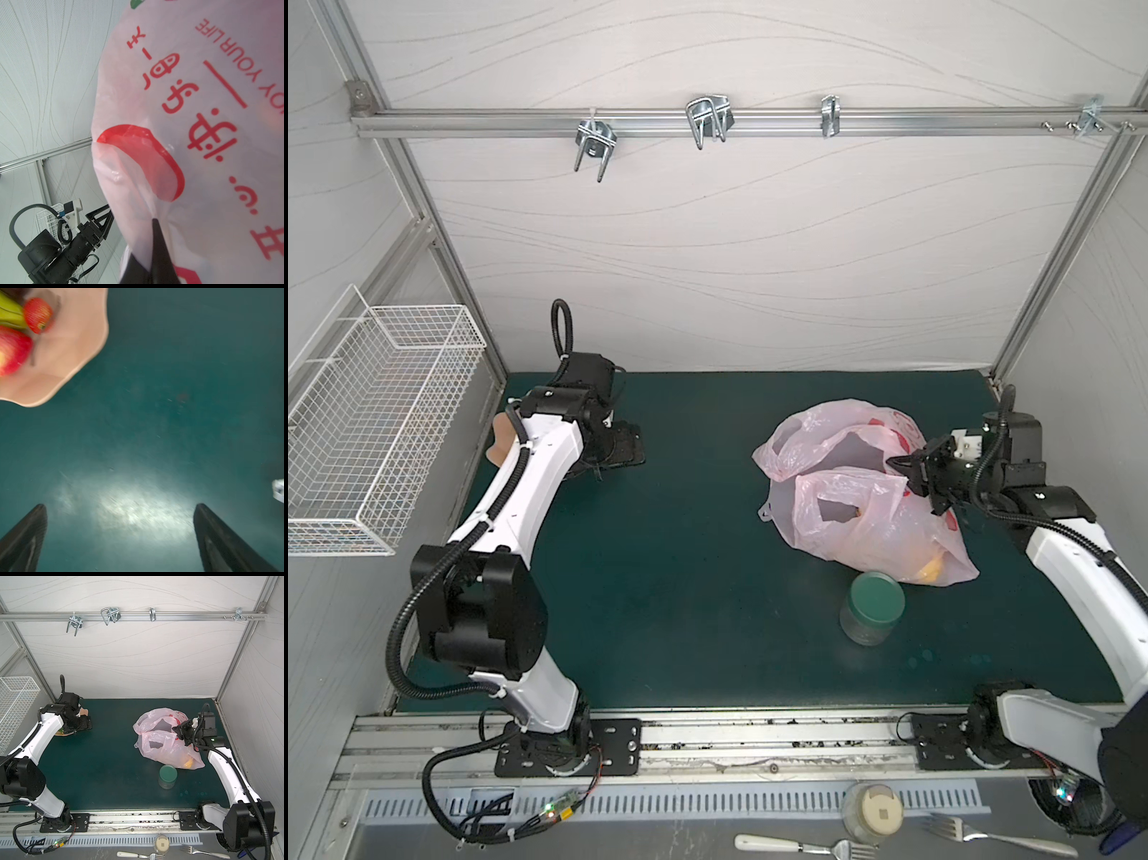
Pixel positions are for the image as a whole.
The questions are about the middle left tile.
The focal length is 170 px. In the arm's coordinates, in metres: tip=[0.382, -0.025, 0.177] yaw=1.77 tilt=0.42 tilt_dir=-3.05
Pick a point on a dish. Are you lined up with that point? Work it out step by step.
Dish: pixel (79, 351)
Where the gripper would land: (113, 450)
Gap right in the picture: about -0.042 m
Gap up in the picture: about 0.127 m
Picture right, in the arm's axes = (cos(yaw), sin(yaw)) = (cos(1.77), sin(1.77)) = (-0.198, 0.980)
Picture up, in the arm's axes = (-sin(yaw), cos(yaw)) = (-0.980, -0.198)
Move = gap right * picture right + gap up * picture up = -0.042 * (-0.198, 0.980) + 0.127 * (-0.980, -0.198) = (-0.116, -0.066) m
Target = tip + move = (0.382, -0.025) + (-0.116, -0.066) = (0.266, -0.091) m
Distance to move = sqrt((-0.116)^2 + (-0.066)^2) = 0.133 m
Lined up (within 0.02 m)? 0.133 >= 0.02, so no
